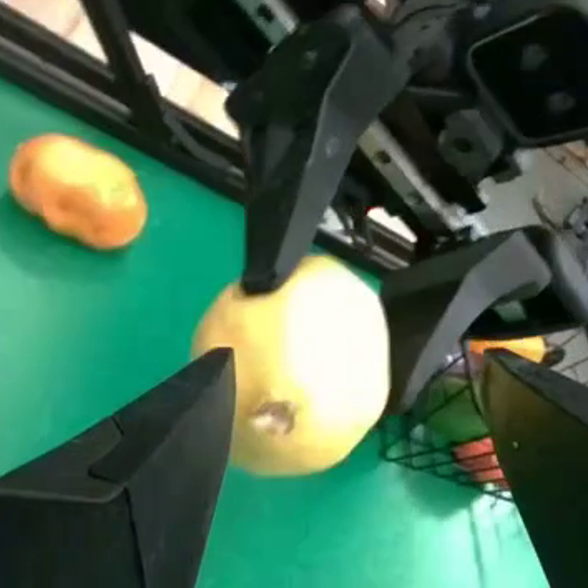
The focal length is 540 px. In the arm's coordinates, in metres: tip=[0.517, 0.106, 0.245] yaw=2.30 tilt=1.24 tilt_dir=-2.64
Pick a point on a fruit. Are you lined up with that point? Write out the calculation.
Fruit: pixel (299, 364)
Spot straight below the gripper: (316, 425)
Error right in the picture ≈ -0.008 m
Error up in the picture ≈ 0.009 m
Picture right, in the arm's axes = (cos(yaw), sin(yaw)) = (cos(2.30), sin(2.30)) = (-0.666, 0.746)
Picture up, in the arm's axes = (-sin(yaw), cos(yaw)) = (-0.746, -0.666)
Move = error right × picture right + error up × picture up = -0.008 × (-0.666, 0.746) + 0.009 × (-0.746, -0.666) = (-0.001, -0.012) m
Goal = tip + move = (0.517, 0.106) + (-0.001, -0.012) = (0.516, 0.094) m
Length of the move = √((-0.001)² + (-0.012)²) = 0.012 m
Lined up (within 0.02 m)? 0.012 < 0.02, so yes
